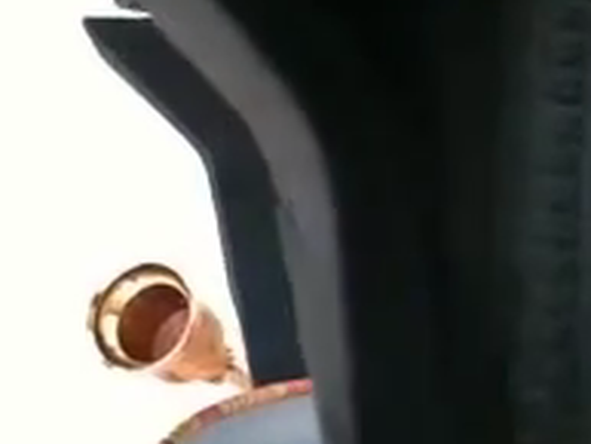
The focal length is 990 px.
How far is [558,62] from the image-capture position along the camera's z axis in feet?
0.119

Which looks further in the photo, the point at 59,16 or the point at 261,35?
the point at 59,16

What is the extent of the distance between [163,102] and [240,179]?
1.4 cm

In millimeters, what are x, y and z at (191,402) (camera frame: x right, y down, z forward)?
(-44, 78, 424)

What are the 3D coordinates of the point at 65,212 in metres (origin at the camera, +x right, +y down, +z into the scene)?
(-0.112, -0.003, 0.493)

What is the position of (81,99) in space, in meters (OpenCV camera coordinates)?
(-0.108, -0.061, 0.520)

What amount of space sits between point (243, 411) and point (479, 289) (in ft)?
0.229

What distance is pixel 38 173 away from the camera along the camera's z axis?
0.511m

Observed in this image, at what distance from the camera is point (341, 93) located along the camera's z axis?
35 millimetres

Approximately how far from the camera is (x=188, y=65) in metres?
0.125

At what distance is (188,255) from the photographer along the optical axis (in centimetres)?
45.5

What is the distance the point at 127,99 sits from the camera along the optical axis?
1.666 feet

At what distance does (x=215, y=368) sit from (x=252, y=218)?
0.160 m

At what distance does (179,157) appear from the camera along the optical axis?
480 millimetres

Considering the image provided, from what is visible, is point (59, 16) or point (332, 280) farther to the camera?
point (59, 16)

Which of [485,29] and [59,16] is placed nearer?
[485,29]

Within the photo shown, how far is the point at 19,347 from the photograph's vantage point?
47.1 cm

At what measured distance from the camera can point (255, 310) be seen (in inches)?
4.74

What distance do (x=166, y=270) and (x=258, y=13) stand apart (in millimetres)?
230

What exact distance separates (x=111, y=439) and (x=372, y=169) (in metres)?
0.416
